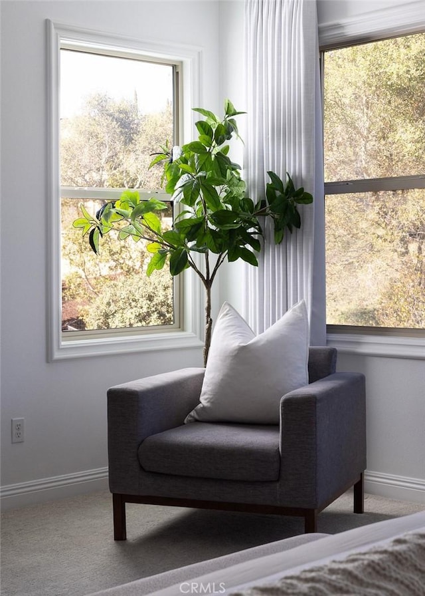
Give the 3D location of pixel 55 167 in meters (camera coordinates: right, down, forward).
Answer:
(-0.77, -0.64, 3.48)

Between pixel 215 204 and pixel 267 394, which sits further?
pixel 215 204

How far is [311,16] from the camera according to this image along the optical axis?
11.7 feet

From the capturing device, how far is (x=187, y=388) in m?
3.13

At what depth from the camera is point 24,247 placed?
337cm

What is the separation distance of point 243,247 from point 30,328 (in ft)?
3.67

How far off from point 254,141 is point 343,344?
118 centimetres

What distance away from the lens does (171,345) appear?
3936 millimetres

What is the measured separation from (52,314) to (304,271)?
4.18ft

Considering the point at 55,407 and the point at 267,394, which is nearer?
the point at 267,394

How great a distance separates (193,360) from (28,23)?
1.94 metres

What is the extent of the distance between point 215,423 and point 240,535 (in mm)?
463

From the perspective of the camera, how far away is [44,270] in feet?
11.3

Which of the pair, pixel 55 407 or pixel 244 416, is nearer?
pixel 244 416

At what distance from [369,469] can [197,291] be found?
1360 mm

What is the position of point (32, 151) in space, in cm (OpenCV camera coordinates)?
(-86, -70, 340)

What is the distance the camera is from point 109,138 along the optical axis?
3818mm

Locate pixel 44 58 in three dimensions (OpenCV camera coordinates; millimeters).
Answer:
(-807, -1149, 3422)

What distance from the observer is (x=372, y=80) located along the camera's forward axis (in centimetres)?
354

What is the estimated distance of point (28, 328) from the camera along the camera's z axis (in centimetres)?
338

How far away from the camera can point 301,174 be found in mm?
3631
